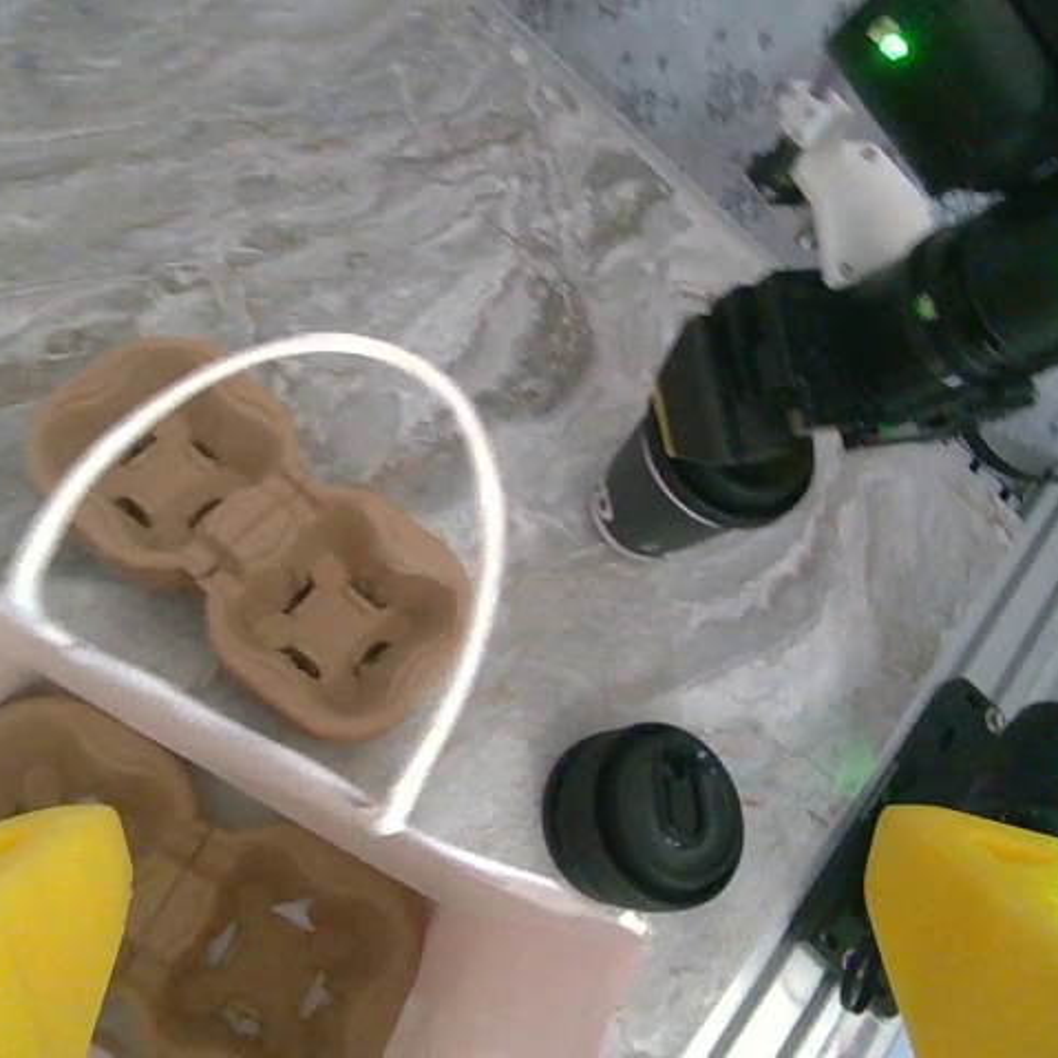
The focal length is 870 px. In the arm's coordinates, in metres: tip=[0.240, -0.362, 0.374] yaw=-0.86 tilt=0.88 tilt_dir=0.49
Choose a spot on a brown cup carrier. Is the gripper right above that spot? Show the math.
Brown cup carrier: pixel (210, 926)
Where the gripper would land: (312, 885)
Gap right in the image ≈ -0.041 m
Gap up in the image ≈ -0.017 m
Image right, in the arm's axes = (cos(yaw), sin(yaw)) = (cos(-0.86), sin(-0.86)) = (0.652, -0.758)
Image up, in the arm's axes = (-sin(yaw), cos(yaw)) = (0.758, 0.652)
Move = gap right × image right + gap up × image up = -0.041 × (0.652, -0.758) + (-0.017) × (0.758, 0.652) = (-0.040, 0.020) m
Target = tip + move = (0.240, -0.362) + (-0.040, 0.020) = (0.200, -0.342) m
Distance to move = √((-0.040)² + 0.020²) = 0.045 m
Lined up (within 0.02 m)? 0.045 ≥ 0.02, so no
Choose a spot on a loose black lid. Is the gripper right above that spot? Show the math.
Loose black lid: pixel (643, 816)
Where the gripper would land: (312, 885)
Gap right in the image ≈ 0.149 m
Gap up in the image ≈ 0.031 m
Image right, in the arm's axes = (cos(yaw), sin(yaw)) = (cos(-0.86), sin(-0.86)) = (0.652, -0.758)
Image up, in the arm's axes = (-sin(yaw), cos(yaw)) = (0.758, 0.652)
Move = gap right × image right + gap up × image up = 0.149 × (0.652, -0.758) + 0.031 × (0.758, 0.652) = (0.121, -0.093) m
Target = tip + move = (0.240, -0.362) + (0.121, -0.093) = (0.361, -0.455) m
Distance to move = √(0.121² + (-0.093)²) = 0.153 m
Lined up (within 0.02 m)? 0.153 ≥ 0.02, so no
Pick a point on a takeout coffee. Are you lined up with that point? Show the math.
Takeout coffee: pixel (661, 502)
Where the gripper would land: (312, 885)
Gap right in the image ≈ 0.152 m
Gap up in the image ≈ 0.175 m
Image right, in the arm's axes = (cos(yaw), sin(yaw)) = (cos(-0.86), sin(-0.86)) = (0.652, -0.758)
Image up, in the arm's axes = (-sin(yaw), cos(yaw)) = (0.758, 0.652)
Move = gap right × image right + gap up × image up = 0.152 × (0.652, -0.758) + 0.175 × (0.758, 0.652) = (0.232, -0.001) m
Target = tip + move = (0.240, -0.362) + (0.232, -0.001) = (0.472, -0.363) m
Distance to move = √(0.232² + (-0.001)²) = 0.232 m
Lined up (within 0.02 m)? 0.232 ≥ 0.02, so no
